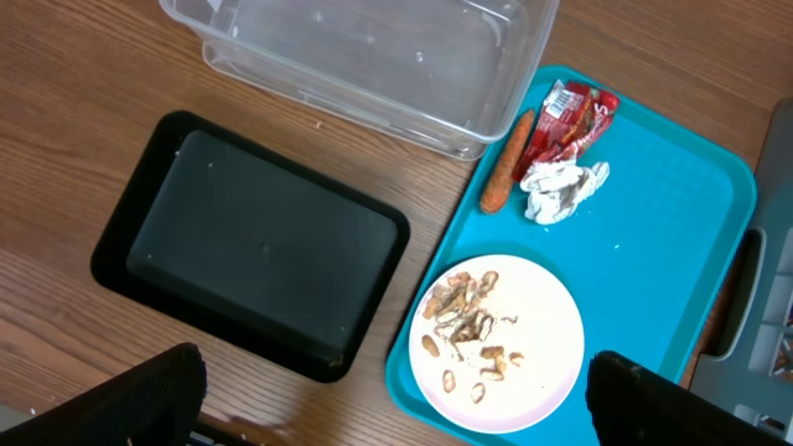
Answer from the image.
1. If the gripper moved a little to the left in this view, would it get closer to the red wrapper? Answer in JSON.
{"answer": "no"}
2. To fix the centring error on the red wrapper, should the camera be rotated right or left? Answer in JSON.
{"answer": "right"}
